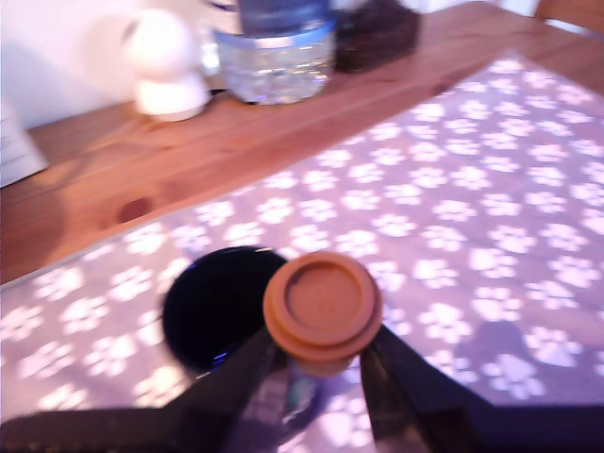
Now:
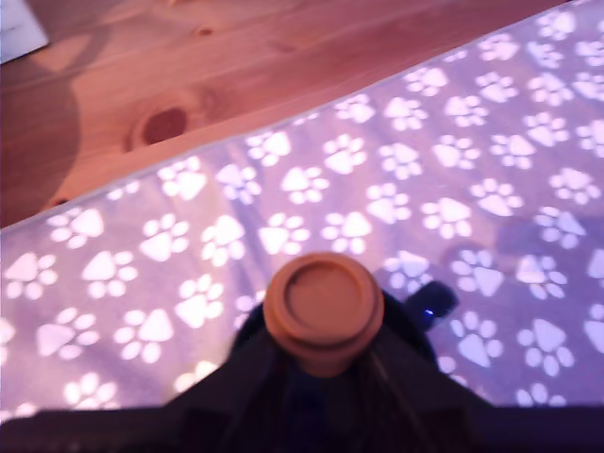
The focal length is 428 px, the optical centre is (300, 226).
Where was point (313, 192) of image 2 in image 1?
[252, 238]
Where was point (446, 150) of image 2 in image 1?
[352, 199]
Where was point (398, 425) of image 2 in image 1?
on the gripper
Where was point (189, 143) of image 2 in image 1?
[152, 216]
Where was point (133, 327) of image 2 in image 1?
[102, 350]
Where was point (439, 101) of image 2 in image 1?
[345, 169]
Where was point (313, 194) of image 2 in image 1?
[252, 239]
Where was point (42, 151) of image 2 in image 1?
[35, 237]
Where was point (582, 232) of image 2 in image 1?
[463, 239]
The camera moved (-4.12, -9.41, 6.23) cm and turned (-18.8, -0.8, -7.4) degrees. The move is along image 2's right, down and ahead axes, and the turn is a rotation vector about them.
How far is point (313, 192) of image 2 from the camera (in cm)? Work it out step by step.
In image 1: (252, 238)
Lens distortion: small
Corrected for the turn = (252, 238) rotated by (18.8, 0.8, 7.4) degrees = (264, 88)
Parallax in y = 88 - 192 = -104 px
Pixels from centre = 88 - 226 = -138 px
Depth = (focal length * move down - pixels from centre * move ahead) / parallax = (428 * (-9.41) - (-138) * 6.23) / (-104) = (-4027.48 - (-859.74)) / (-104) = -3167.74 / (-104) = 30.5 cm
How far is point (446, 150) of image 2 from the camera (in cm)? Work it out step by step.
In image 1: (352, 199)
Lens distortion: small
Corrected for the turn = (352, 199) rotated by (18.8, 0.8, 7.4) degrees = (375, 58)
Parallax in y = 58 - 150 = -92 px
Pixels from centre = 58 - 226 = -168 px
Depth = (focal length * move down - pixels from centre * move ahead) / parallax = (428 * (-9.41) - (-168) * 6.23) / (-92) = (-4027.48 - (-1046.64)) / (-92) = -2980.84 / (-92) = 32.4 cm
